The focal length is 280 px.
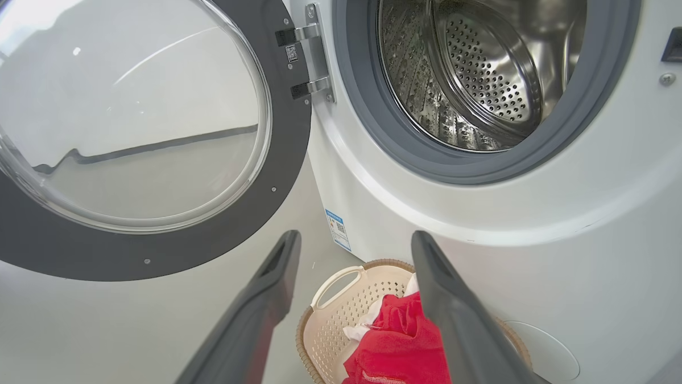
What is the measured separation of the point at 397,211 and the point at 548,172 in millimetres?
237

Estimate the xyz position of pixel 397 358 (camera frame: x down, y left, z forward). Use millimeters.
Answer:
(236, -79, 371)

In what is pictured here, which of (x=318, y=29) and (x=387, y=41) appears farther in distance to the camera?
(x=387, y=41)

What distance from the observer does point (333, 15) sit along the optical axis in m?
0.422

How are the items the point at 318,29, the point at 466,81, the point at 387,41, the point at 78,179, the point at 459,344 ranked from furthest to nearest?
the point at 466,81, the point at 387,41, the point at 318,29, the point at 78,179, the point at 459,344

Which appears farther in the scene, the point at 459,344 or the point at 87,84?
the point at 87,84

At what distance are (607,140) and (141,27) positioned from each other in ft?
1.703

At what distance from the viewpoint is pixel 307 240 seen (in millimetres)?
842

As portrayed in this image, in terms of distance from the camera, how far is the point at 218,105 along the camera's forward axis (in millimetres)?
430

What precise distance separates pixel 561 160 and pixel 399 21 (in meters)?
0.518

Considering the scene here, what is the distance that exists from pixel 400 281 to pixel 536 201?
0.273 meters

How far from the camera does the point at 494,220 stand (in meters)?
0.363

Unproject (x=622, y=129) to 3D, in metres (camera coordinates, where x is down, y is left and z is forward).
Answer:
(-0.054, -0.242, 0.228)

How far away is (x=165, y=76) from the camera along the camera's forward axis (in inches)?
15.11

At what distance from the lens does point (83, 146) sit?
36.3 cm

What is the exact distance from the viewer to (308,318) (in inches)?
17.50

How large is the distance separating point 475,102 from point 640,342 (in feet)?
1.956

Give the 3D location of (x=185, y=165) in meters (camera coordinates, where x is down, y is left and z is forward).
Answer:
(-0.041, 0.243, 0.438)

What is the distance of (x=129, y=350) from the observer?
571 millimetres

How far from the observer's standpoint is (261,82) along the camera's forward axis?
44.4 centimetres

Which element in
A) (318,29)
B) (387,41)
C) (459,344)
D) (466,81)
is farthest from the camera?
(466,81)

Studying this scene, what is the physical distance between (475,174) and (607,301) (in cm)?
19.9

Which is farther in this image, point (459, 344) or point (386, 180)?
point (386, 180)
